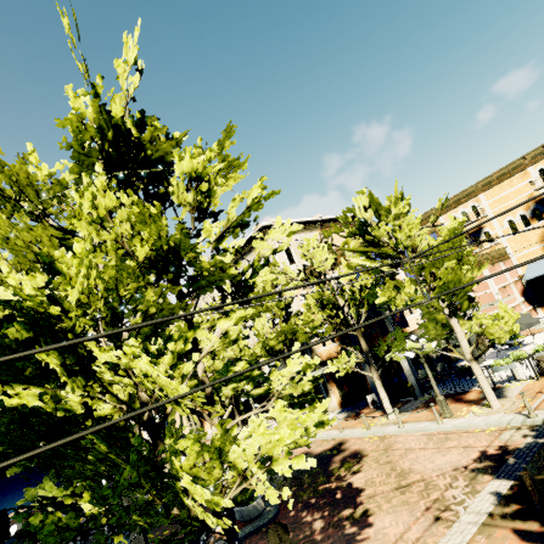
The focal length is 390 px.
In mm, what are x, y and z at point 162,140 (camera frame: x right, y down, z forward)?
(-2232, -2680, 8047)

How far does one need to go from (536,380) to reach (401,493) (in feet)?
31.3

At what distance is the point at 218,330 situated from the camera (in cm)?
3764

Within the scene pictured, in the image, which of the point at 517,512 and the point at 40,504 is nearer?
the point at 40,504

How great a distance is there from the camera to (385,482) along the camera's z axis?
41.6 ft

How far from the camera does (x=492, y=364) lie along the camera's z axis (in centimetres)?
1795

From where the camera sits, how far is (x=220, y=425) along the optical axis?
6153 mm

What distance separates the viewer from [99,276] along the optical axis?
5.69 metres

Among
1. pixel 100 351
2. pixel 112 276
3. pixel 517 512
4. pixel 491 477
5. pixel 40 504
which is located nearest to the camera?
pixel 100 351

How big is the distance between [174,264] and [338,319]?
46.3 ft

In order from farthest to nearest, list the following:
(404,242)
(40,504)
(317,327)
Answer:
(317,327), (404,242), (40,504)

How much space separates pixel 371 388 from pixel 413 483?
1234cm

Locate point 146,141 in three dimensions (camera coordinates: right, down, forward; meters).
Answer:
(-2.25, -2.34, 7.09)

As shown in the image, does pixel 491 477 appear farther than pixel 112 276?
Yes

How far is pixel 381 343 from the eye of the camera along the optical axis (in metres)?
21.5

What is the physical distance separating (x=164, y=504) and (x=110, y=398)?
2.46m

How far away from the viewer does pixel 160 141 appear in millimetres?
7739

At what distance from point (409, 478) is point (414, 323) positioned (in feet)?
41.7

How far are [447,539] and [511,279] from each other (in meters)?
27.9

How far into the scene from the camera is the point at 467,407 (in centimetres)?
1679

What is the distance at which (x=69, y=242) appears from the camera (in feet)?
25.9

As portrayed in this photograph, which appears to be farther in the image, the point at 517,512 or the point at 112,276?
the point at 517,512

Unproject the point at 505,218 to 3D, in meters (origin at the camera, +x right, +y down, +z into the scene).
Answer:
(19.26, -4.39, 32.01)
